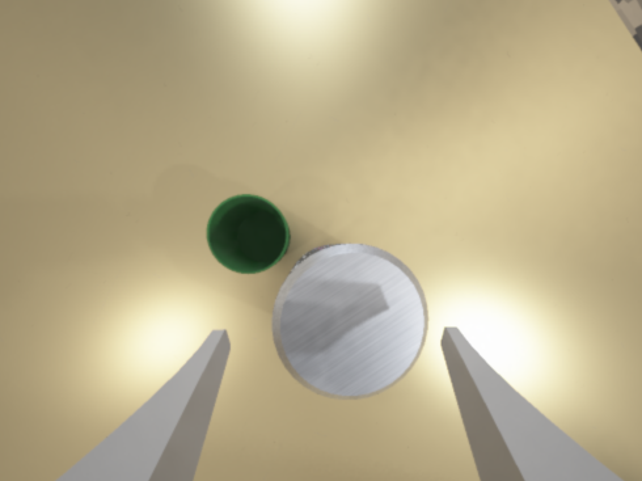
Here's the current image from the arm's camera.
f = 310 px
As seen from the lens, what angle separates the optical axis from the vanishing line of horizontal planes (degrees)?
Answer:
87°.
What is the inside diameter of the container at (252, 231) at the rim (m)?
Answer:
0.04 meters.
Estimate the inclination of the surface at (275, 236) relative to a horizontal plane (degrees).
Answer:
0°.
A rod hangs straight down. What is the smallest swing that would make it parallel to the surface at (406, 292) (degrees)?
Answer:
90°.
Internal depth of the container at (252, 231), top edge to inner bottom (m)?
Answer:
0.06 meters.
